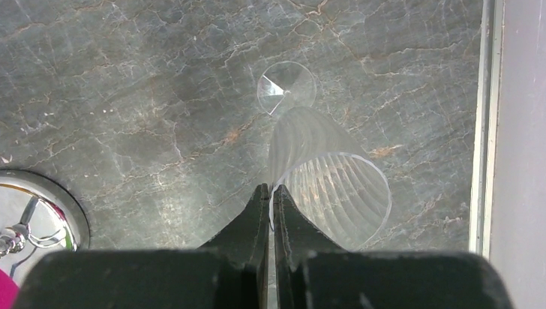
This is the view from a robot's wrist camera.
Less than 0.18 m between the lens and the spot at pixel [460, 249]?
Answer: no
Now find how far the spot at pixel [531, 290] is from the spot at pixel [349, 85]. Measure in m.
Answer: 0.318 m
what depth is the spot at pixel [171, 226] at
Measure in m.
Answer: 0.377 m
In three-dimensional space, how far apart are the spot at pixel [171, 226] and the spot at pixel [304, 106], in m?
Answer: 0.205 m
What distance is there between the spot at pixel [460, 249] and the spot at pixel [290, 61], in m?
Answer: 0.311 m
